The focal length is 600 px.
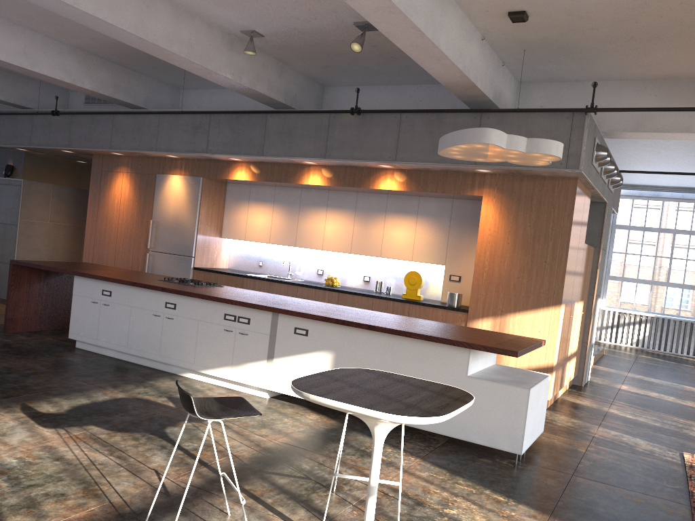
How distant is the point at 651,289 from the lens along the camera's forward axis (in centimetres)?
1484

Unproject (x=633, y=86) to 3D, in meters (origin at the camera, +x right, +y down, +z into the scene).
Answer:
(3.05, -2.20, 7.05)

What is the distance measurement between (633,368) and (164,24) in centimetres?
964

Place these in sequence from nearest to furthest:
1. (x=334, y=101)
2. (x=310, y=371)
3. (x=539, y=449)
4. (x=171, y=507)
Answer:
(x=171, y=507) < (x=539, y=449) < (x=310, y=371) < (x=334, y=101)

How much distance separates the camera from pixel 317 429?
5314 millimetres

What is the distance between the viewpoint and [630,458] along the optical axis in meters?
5.53

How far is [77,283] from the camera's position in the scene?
291 inches

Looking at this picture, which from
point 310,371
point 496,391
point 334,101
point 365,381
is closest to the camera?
point 365,381

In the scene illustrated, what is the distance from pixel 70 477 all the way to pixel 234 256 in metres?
6.42

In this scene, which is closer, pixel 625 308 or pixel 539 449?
pixel 539 449

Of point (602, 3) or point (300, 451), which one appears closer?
point (300, 451)

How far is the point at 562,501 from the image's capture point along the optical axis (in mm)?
4314

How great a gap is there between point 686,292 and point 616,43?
1031cm

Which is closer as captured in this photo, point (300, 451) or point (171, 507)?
point (171, 507)

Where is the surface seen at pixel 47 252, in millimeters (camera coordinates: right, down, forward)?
(-6005, -398, 11072)

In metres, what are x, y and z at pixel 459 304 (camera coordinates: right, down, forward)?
(1.08, 0.39, 7.57)

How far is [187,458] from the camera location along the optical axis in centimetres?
430

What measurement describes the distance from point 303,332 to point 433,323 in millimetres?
1310

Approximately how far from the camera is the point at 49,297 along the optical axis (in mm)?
8310

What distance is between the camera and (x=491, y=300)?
720 centimetres

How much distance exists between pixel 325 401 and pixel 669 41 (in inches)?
204

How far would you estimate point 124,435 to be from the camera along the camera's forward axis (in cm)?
460

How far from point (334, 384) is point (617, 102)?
5757 mm
